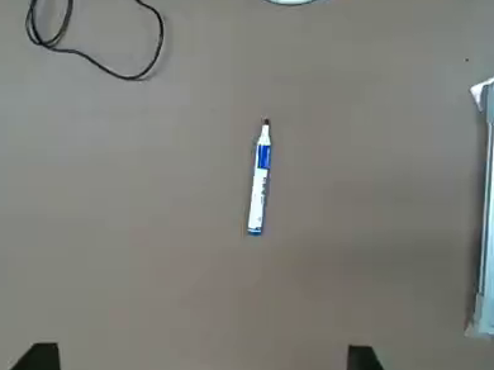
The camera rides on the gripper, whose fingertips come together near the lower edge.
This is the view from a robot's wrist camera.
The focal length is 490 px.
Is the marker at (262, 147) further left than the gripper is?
no

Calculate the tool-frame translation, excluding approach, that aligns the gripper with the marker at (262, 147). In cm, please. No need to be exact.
It's 4 cm right and 5 cm up in the gripper's frame.

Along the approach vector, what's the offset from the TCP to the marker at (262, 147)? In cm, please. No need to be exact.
Roughly 43 cm ahead of the tips.

